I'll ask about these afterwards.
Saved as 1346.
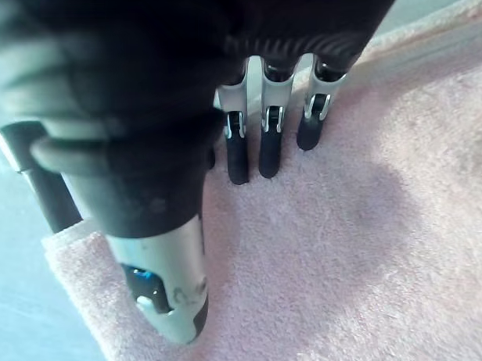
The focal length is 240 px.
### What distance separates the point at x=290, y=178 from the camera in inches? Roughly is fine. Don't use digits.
seven inches

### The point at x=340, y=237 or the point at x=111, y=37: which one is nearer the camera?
the point at x=111, y=37

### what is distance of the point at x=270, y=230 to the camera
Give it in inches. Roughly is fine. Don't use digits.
seven inches

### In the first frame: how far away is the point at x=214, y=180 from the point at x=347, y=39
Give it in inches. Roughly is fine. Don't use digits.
five inches

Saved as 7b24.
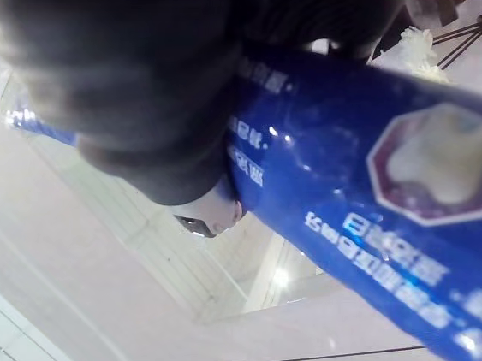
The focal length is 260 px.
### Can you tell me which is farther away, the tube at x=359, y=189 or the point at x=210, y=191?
the point at x=210, y=191

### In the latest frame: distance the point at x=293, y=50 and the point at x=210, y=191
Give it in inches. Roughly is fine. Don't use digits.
two inches

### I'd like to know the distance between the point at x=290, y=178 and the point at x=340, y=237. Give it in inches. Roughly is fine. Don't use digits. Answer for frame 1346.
two inches

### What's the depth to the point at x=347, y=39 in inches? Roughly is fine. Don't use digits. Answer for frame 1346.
three inches

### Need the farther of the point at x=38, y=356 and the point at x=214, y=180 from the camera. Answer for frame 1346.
the point at x=38, y=356

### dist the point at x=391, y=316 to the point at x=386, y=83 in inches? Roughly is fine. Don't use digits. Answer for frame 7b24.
two inches

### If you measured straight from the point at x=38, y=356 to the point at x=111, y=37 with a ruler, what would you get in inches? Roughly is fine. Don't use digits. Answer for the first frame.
thirteen inches

